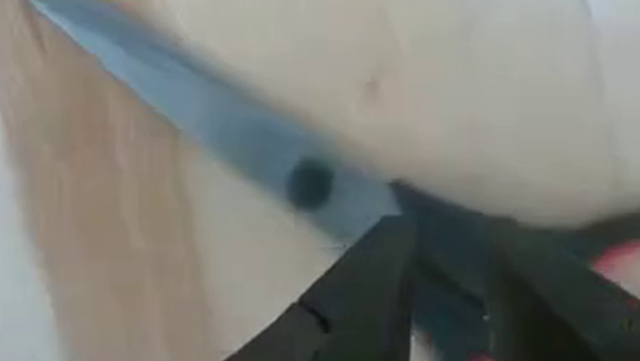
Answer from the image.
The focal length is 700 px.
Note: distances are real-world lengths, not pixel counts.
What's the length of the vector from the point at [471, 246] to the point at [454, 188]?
~1.3 cm

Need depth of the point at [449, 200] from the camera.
~15.6 cm

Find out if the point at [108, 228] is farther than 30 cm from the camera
no

